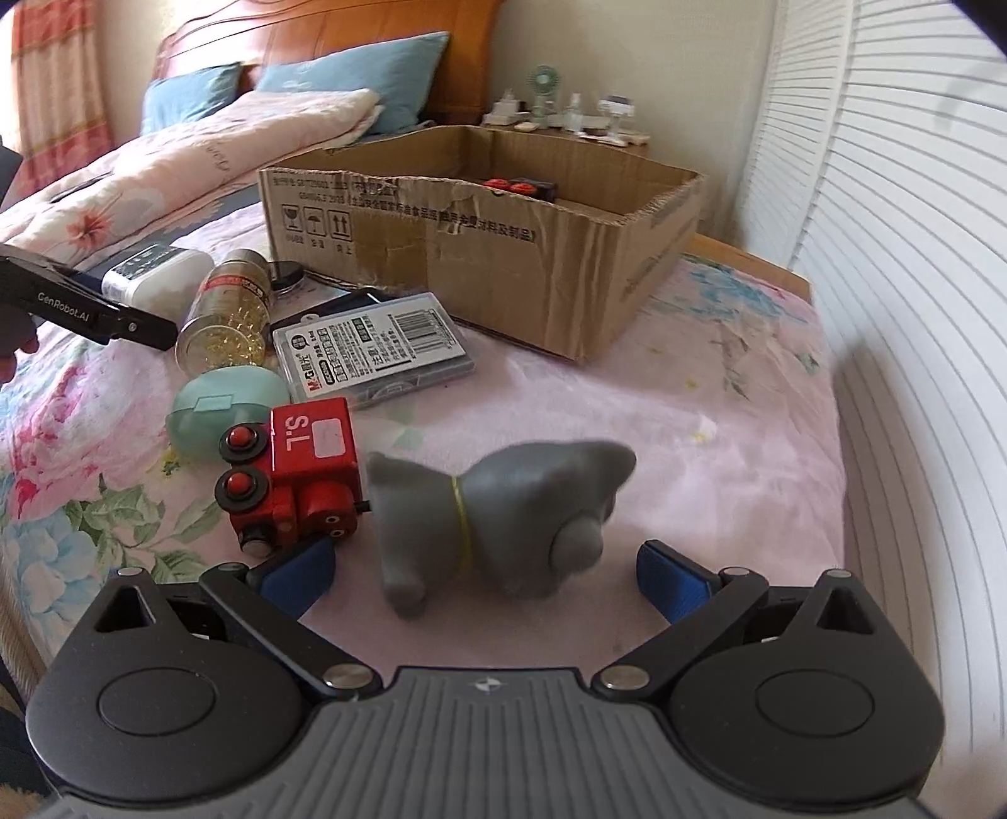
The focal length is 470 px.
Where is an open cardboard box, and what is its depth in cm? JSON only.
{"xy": [503, 251], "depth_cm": 20.4}
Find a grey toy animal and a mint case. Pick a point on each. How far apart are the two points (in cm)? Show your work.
Grey toy animal: at (503, 511), depth ≈ 11.6 cm
Mint case: at (220, 410), depth ≈ 16.6 cm
Difference in the image plane ≈ 11.4 cm
Depth difference = 16.6 - 11.6 = 5.0 cm
Distance = sqrt(difference in the image plane^2 + depth difference^2) = sqrt(11.4^2 + 5.0^2) = 12.4 cm
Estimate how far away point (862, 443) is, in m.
0.34
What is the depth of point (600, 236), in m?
0.17
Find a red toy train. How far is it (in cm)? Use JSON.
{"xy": [295, 466], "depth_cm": 14.0}
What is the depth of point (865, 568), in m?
0.28
